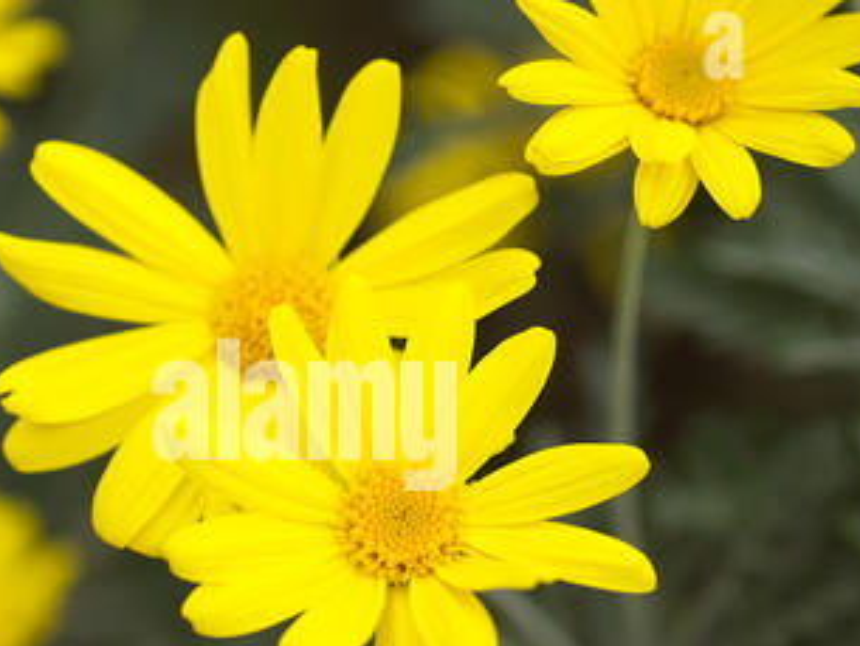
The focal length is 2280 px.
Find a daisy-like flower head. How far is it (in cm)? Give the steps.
Position in the image: (232, 277)
Edge pixels: (7, 441), (525, 176)
Span in the image = sqrt((525 - 7)**2 + (441 - 176)**2) = 582 px
Real span ~ 5.3 cm
Distance = focal length * real span / span in the image = 2280 * 5.3 / 582 = 20.8 cm
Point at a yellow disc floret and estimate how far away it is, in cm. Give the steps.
Position in the image: (396, 526)
Edge pixels: (342, 512), (455, 543)
Span in the image = sqrt((455 - 342)**2 + (543 - 512)**2) = 117 px
Real span ~ 1.0 cm
Distance = focal length * real span / span in the image = 2280 * 1.0 / 117 = 19.5 cm
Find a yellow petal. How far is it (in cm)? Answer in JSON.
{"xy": [97, 280], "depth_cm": 20.8}
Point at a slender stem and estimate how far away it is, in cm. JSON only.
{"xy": [627, 416], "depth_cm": 23.1}
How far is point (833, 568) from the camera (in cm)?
26.5
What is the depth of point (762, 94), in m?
0.199
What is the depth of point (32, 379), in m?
0.205
